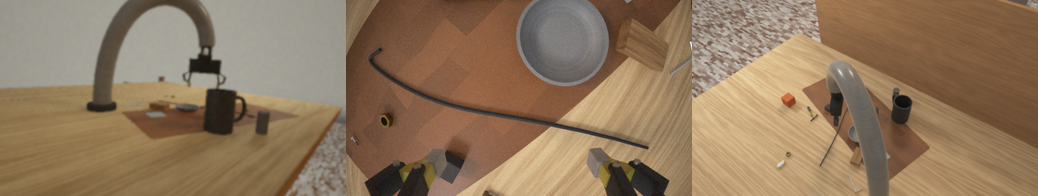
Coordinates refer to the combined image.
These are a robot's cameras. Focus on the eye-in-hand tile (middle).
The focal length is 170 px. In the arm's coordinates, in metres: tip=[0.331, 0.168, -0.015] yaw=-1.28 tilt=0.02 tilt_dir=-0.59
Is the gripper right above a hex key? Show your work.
Hex key: pixel (684, 63)
Spot straight below the gripper: (515, 119)
Gap right in the picture: about 0.228 m
Gap up in the picture: about 0.068 m
Picture right, in the arm's axes = (cos(yaw), sin(yaw)) = (cos(-1.28), sin(-1.28)) = (0.287, -0.958)
Picture up, in the arm's axes = (-sin(yaw), cos(yaw)) = (0.958, 0.287)
Move = gap right * picture right + gap up * picture up = 0.228 * (0.287, -0.958) + 0.068 * (0.958, 0.287) = (0.131, -0.199) m
Target = tip + move = (0.331, 0.168) + (0.131, -0.199) = (0.462, -0.031) m
Distance to move = sqrt(0.131^2 + (-0.199)^2) = 0.238 m
Lined up (within 0.02 m)? 0.238 >= 0.02, so no
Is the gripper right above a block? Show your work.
Block: pixel (451, 167)
Spot straight below the gripper: (515, 119)
Gap right in the picture: about -0.067 m
Gap up in the picture: about -0.047 m
Picture right, in the arm's axes = (cos(yaw), sin(yaw)) = (cos(-1.28), sin(-1.28)) = (0.287, -0.958)
Picture up, in the arm's axes = (-sin(yaw), cos(yaw)) = (0.958, 0.287)
Move = gap right * picture right + gap up * picture up = -0.067 * (0.287, -0.958) + (-0.047) * (0.958, 0.287) = (-0.064, 0.051) m
Target = tip + move = (0.331, 0.168) + (-0.064, 0.051) = (0.267, 0.219) m
Distance to move = sqrt((-0.064)^2 + 0.051^2) = 0.082 m
Lined up (within 0.02 m)? 0.082 >= 0.02, so no
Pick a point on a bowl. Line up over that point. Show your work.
Bowl: pixel (562, 40)
Spot straight below the gripper: (515, 119)
Gap right in the picture: about 0.044 m
Gap up in the picture: about 0.077 m
Picture right, in the arm's axes = (cos(yaw), sin(yaw)) = (cos(-1.28), sin(-1.28)) = (0.287, -0.958)
Picture up, in the arm's axes = (-sin(yaw), cos(yaw)) = (0.958, 0.287)
Move = gap right * picture right + gap up * picture up = 0.044 * (0.287, -0.958) + 0.077 * (0.958, 0.287) = (0.086, -0.020) m
Target = tip + move = (0.331, 0.168) + (0.086, -0.020) = (0.417, 0.148) m
Distance to move = sqrt(0.086^2 + (-0.020)^2) = 0.088 m
Already lined up (within 0.02 m)? 0.088 >= 0.02, so no
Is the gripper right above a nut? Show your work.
Nut: pixel (384, 121)
Spot straight below the gripper: (515, 119)
Gap right in the picture: about -0.158 m
Gap up in the picture: about -0.004 m
Picture right, in the arm's axes = (cos(yaw), sin(yaw)) = (cos(-1.28), sin(-1.28)) = (0.287, -0.958)
Picture up, in the arm's axes = (-sin(yaw), cos(yaw)) = (0.958, 0.287)
Move = gap right * picture right + gap up * picture up = -0.158 * (0.287, -0.958) + (-0.004) * (0.958, 0.287) = (-0.049, 0.150) m
Target = tip + move = (0.331, 0.168) + (-0.049, 0.150) = (0.282, 0.318) m
Distance to move = sqrt((-0.049)^2 + 0.150^2) = 0.158 m
Lined up (within 0.02 m)? 0.158 >= 0.02, so no
